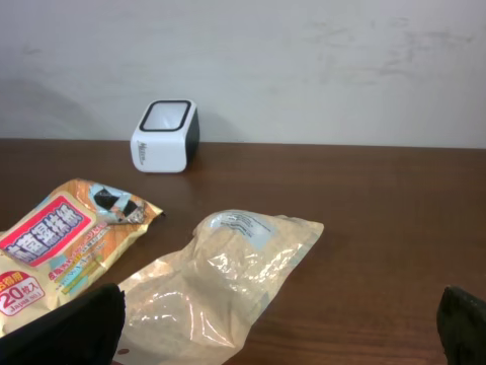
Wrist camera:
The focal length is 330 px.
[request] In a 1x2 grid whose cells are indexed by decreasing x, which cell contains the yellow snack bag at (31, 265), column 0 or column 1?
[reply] column 1
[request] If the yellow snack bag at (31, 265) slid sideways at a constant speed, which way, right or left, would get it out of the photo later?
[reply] right
